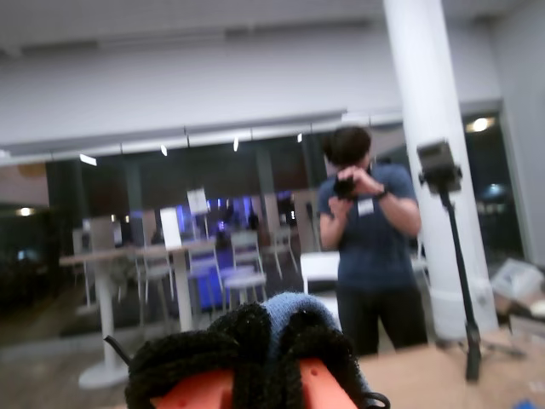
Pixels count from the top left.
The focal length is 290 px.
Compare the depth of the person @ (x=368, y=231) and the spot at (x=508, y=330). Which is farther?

the person @ (x=368, y=231)

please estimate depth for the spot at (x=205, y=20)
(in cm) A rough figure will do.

284 cm

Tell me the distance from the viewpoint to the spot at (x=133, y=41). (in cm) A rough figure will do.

293 cm

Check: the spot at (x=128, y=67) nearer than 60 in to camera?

no

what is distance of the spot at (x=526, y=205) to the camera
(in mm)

3542 mm

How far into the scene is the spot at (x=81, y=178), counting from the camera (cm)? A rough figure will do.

313 cm

